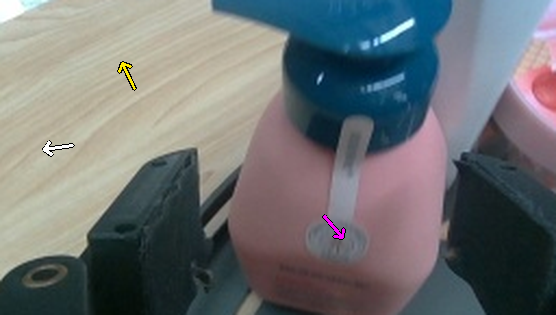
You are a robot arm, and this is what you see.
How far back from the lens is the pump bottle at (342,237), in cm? Close to 14.8 cm.
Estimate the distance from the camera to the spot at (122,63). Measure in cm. 29.7 cm, roughly.
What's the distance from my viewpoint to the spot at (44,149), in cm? The camera is 26.3 cm from the spot at (44,149).
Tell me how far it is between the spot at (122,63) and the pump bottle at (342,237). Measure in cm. They're about 20.7 cm apart.
